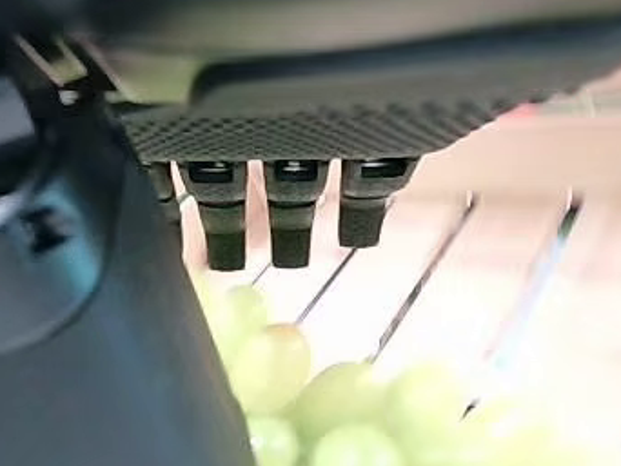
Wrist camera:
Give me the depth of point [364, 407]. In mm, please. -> 86 mm
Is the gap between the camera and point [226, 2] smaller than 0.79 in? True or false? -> False
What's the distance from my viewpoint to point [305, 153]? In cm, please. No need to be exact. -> 9 cm
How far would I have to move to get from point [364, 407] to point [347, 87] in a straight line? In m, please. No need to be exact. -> 0.05 m
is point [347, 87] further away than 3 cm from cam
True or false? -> True
